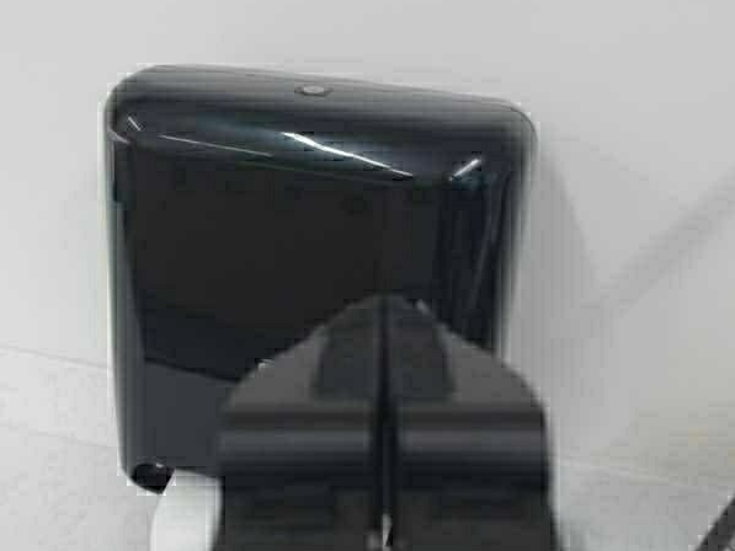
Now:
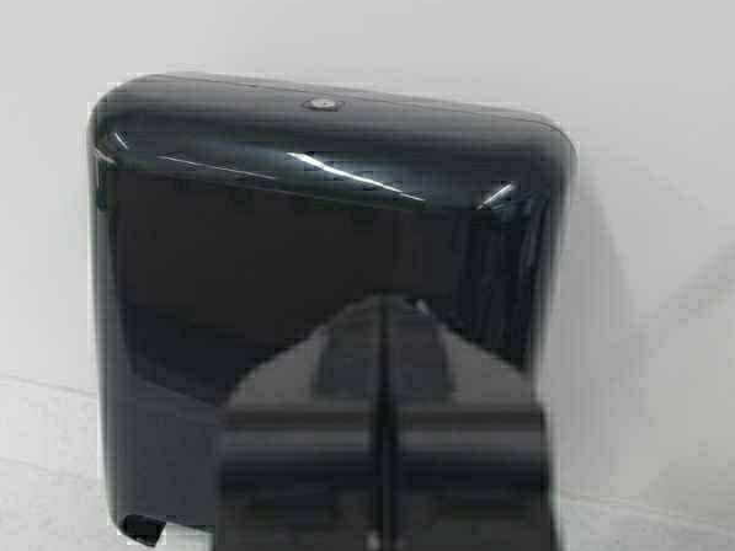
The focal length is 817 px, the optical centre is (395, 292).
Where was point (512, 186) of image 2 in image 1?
[482, 159]
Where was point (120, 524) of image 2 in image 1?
[130, 475]
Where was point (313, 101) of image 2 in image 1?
[304, 87]
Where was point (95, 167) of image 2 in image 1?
[111, 148]
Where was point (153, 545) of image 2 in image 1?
[160, 492]
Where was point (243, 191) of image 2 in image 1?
[243, 166]
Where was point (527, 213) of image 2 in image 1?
[492, 183]
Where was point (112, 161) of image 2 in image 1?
[127, 142]
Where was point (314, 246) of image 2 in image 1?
[306, 215]
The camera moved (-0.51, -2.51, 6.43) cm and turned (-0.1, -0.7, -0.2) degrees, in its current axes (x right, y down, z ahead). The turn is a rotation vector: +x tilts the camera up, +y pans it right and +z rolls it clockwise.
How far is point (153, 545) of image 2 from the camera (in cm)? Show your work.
In image 1: (160, 492)
Lens distortion: small
Without the rotation = (160, 492) rotated by (0.1, 0.7, 0.2) degrees = (170, 489)
Disparity in y = 489 - 545 = -56 px
Pixels from centre = 489 - 292 = 197 px
Depth = (focal length × move down - pixels from centre × move ahead) / disparity = (817 × (-2.51) - 197 × 6.43) / (-56) = (-2050.67 - 1266.71) / (-56) = -3317.38 / (-56) = 59.2 cm
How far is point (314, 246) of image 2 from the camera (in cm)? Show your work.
In image 1: (306, 215)
Lens distortion: small
Without the rotation = (306, 215) rotated by (0.1, 0.7, 0.2) degrees = (316, 213)
Disparity in y = 213 - 246 = -33 px
Pixels from centre = 213 - 292 = -79 px
Depth = (focal length × move down - pixels from centre × move ahead) / disparity = (817 × (-2.51) - (-79) × 6.43) / (-33) = (-2050.67 - (-507.97)) / (-33) = -1542.7 / (-33) = 46.7 cm
